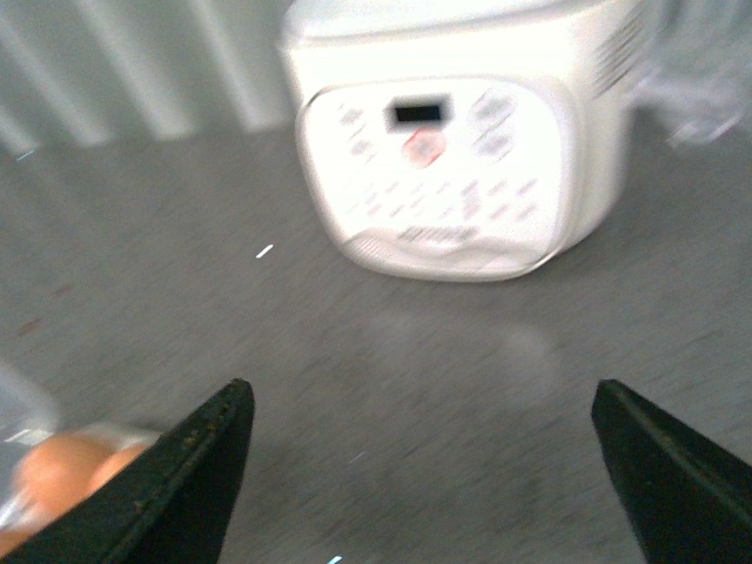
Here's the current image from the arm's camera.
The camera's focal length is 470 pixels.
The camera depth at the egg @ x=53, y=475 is 26 cm.
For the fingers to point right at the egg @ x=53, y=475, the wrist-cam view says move down.
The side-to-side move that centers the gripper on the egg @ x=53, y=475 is 19 cm to the left.
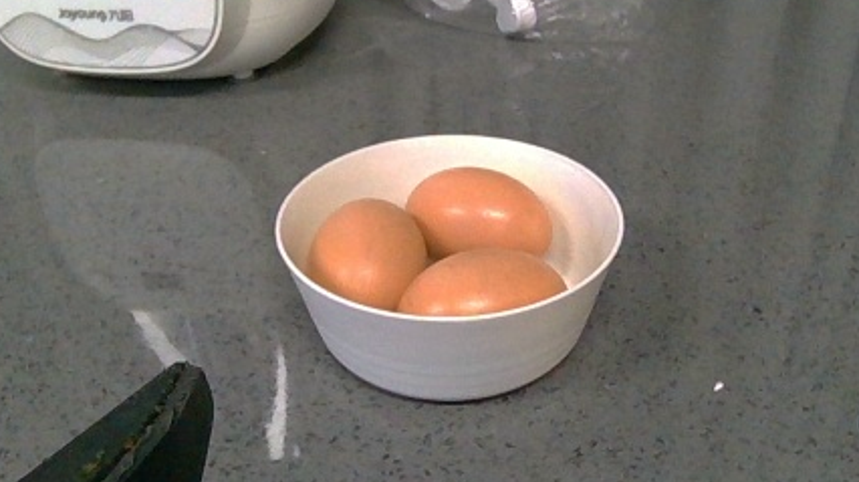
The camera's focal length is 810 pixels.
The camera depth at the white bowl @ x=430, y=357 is 24 cm.
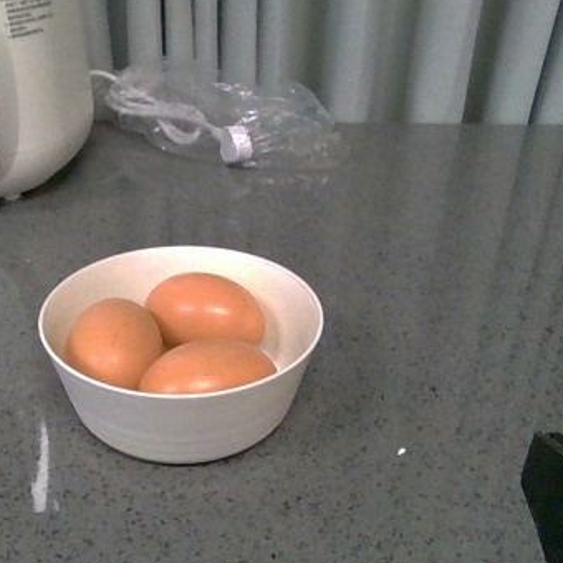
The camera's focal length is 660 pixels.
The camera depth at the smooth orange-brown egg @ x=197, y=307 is 30 cm.
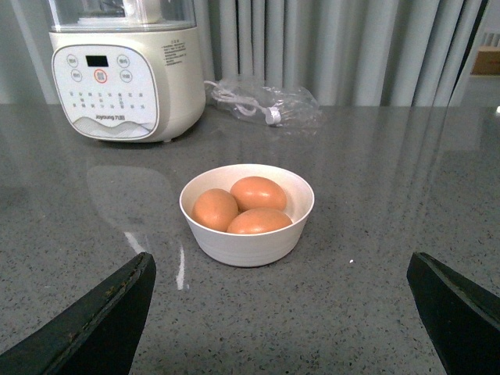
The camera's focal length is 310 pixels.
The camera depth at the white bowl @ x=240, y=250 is 24 cm.
